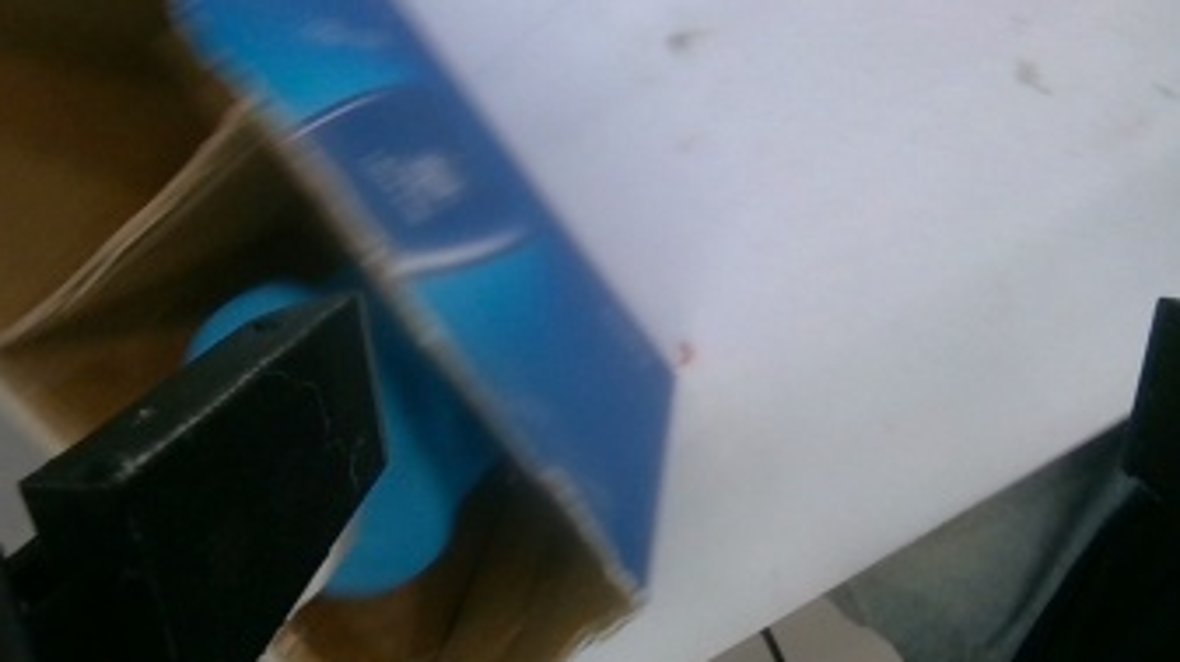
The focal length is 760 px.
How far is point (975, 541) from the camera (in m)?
0.476
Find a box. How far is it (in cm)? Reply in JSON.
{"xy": [187, 117], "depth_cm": 30.2}
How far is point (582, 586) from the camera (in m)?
0.217
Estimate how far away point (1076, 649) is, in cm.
45.3
